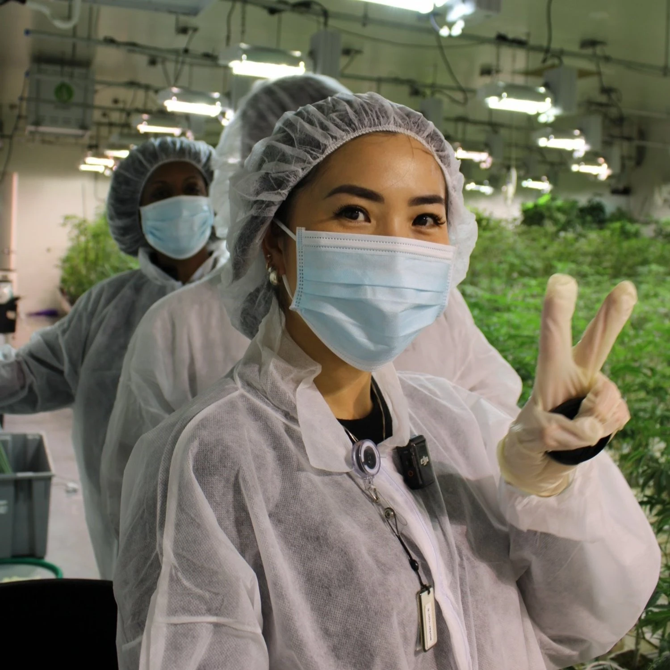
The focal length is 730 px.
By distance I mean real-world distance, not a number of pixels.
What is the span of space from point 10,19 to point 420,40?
456 centimetres

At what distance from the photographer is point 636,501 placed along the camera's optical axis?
1.09 metres

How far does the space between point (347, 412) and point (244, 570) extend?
0.32 metres

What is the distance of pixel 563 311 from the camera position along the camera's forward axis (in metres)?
0.83

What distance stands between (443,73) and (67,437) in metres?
7.11

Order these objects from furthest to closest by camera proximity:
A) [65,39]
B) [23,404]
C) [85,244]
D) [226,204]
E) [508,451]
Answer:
[85,244], [65,39], [23,404], [226,204], [508,451]

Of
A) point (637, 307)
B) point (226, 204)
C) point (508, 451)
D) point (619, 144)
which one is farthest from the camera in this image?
point (619, 144)

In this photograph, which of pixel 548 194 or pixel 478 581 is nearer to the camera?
pixel 478 581

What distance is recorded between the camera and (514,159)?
52.5ft

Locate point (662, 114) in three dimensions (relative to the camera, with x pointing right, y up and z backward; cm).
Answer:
(550, 372, -1227)

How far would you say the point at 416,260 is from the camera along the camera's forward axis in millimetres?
1036

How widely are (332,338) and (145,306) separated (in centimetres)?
140

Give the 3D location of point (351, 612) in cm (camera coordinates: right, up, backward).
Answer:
(2, -33, -88)

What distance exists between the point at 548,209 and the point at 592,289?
4.95 metres

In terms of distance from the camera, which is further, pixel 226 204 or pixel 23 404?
pixel 23 404

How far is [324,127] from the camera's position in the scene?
1.06m

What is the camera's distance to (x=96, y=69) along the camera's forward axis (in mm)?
10234

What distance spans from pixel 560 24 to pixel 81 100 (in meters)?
5.11

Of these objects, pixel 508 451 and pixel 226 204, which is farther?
pixel 226 204

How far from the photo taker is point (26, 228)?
562 inches

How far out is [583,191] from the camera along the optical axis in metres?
17.7

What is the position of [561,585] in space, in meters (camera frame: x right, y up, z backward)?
(0.32, -0.35, -1.03)

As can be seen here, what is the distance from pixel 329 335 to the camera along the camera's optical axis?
1059mm
